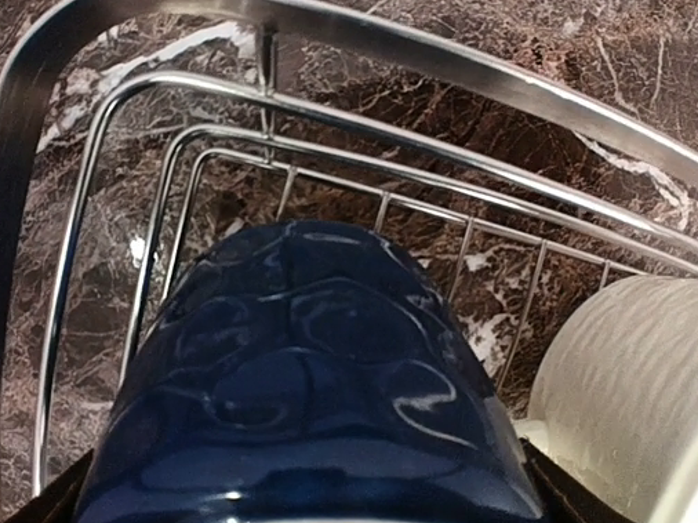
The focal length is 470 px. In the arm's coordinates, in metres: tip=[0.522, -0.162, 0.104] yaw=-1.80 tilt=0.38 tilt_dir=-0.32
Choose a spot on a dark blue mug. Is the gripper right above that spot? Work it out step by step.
Dark blue mug: pixel (308, 406)
Spot straight below the gripper: (300, 360)
Error right in the image: about -0.001 m
Error up in the image: about 0.032 m (measured parallel to the ground, though from here the point appears below the landing spot)
Image right, in the arm's axes = (cos(yaw), sin(yaw)) = (cos(-1.80), sin(-1.80)) = (-0.227, -0.974)
Image up, in the arm's axes = (-sin(yaw), cos(yaw)) = (0.974, -0.227)
Move = error right * image right + error up * image up = -0.001 * (-0.227, -0.974) + 0.032 * (0.974, -0.227) = (0.031, -0.006) m
New position = tip + move = (0.522, -0.162) + (0.031, -0.006) = (0.553, -0.168) m
Length of the move = sqrt(0.031^2 + (-0.006)^2) = 0.032 m
Lined up (within 0.02 m)? 0.032 >= 0.02, so no
